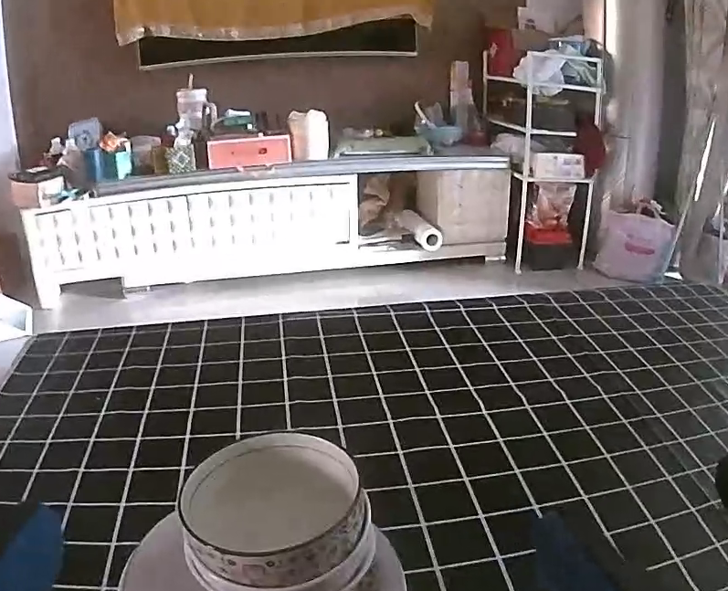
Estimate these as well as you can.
What's the camera's distance to the white TV cabinet at (252, 222) in metres?
Maybe 1.889 m.
distance camera the black checked table at (471, 423)
Give it in metres.
The depth is 0.568 m.
Work out whether pixel (501, 374) or pixel (220, 553) is the more distant one.
Pixel (501, 374), I'd say.
What's the front-to-back distance from pixel (104, 440) to pixel (622, 301), relative to the camera in metres?
It's 0.337 m deeper.
Tell me: pixel (437, 332) or pixel (345, 7), which is nearer the camera?
Pixel (437, 332) is closer.
What's the distance from my viewpoint to pixel (265, 451) in metres?
Looks like 0.344 m.
how far between the black checked table at (471, 423) and pixel (265, 451)
Give it in metres.
The distance is about 0.287 m.
Taking depth into account, what's the distance between pixel (345, 7) and the white TV cabinet at (252, 222) in metres?
About 0.897 m, straight-line.
